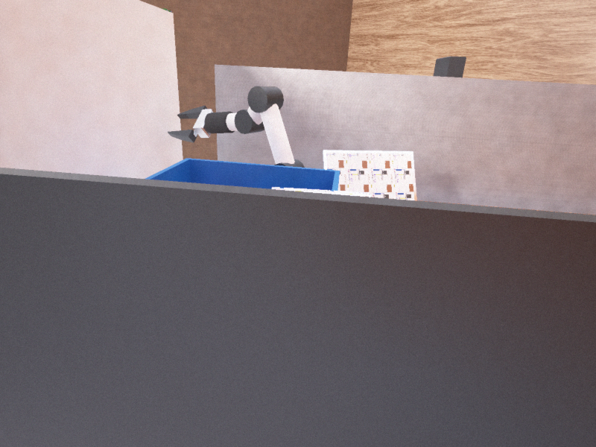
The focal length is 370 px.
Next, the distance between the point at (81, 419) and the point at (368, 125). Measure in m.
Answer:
around 1.140 meters
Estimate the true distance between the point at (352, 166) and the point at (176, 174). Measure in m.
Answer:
around 0.539 meters
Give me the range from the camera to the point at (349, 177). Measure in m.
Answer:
around 1.144 meters
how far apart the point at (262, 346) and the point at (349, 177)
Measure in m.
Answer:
around 0.834 meters
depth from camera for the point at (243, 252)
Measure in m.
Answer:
around 0.341 meters
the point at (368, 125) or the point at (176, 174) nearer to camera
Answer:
the point at (176, 174)
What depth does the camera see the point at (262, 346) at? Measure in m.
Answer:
around 0.379 meters
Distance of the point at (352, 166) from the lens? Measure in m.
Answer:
around 1.150 meters
